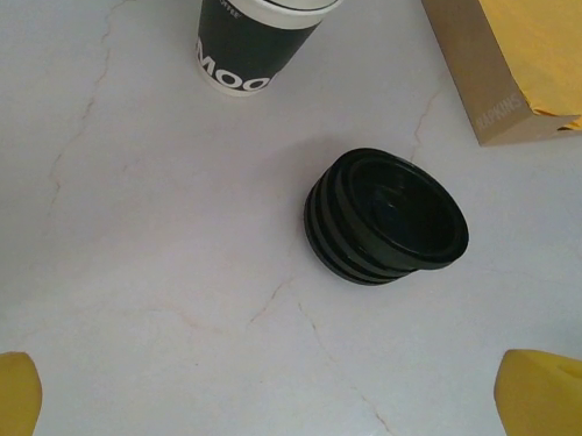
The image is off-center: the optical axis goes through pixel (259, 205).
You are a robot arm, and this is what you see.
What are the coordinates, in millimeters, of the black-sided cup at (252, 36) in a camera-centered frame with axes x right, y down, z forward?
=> [-4, -102, 277]
